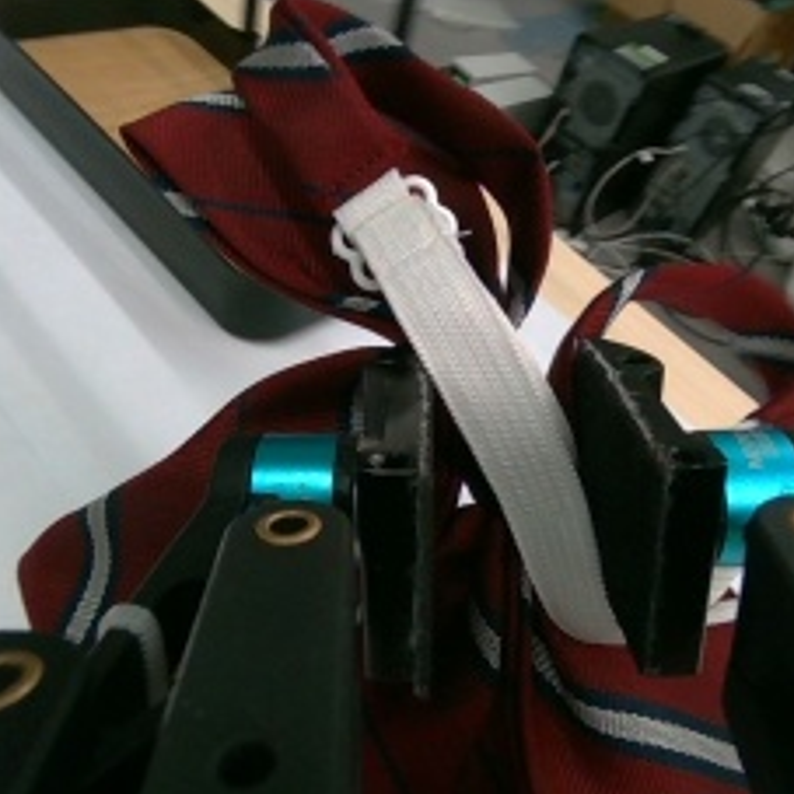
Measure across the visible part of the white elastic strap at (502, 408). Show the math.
Real span ~ 1.2 cm
Edges: (462, 430), (548, 384)
Span in pixels = sqrt((548 - 462)**2 + (430 - 384)**2) = 98 px
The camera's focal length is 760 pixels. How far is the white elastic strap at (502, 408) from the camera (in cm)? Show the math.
Distance = focal length * real span / span in pixels = 760 * 1.2 / 98 = 9.3 cm
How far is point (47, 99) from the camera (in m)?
0.294
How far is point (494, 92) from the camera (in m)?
1.621
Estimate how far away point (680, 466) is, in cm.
7.4
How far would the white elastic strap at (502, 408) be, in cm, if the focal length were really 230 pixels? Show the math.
Distance = focal length * real span / span in pixels = 230 * 1.2 / 98 = 2.8 cm
